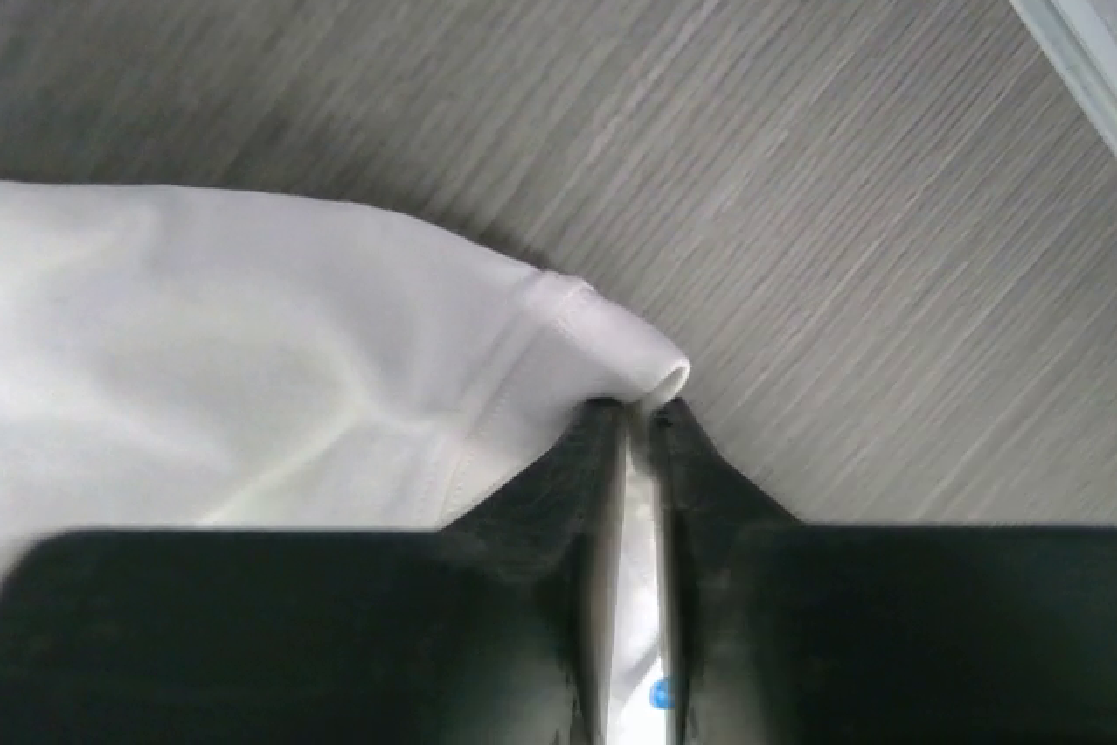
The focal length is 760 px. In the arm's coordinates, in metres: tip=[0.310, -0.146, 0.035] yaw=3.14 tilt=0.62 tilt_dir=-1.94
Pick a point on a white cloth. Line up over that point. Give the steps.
White cloth: pixel (168, 343)
Going straight down, the gripper lands at: (635, 413)
Gap right in the picture ≈ -0.082 m
Gap up in the picture ≈ 0.019 m
Picture right, in the arm's axes = (cos(yaw), sin(yaw)) = (cos(3.14), sin(3.14)) = (-1.000, 0.002)
Picture up, in the arm's axes = (-sin(yaw), cos(yaw)) = (-0.002, -1.000)
Move = gap right × picture right + gap up × picture up = -0.082 × (-1.000, 0.002) + 0.019 × (-0.002, -1.000) = (0.082, -0.019) m
Target = tip + move = (0.310, -0.146) + (0.082, -0.019) = (0.392, -0.165) m
Length of the move = √(0.082² + (-0.019)²) = 0.084 m
Lined up already (within 0.02 m)? 0.084 ≥ 0.02, so no
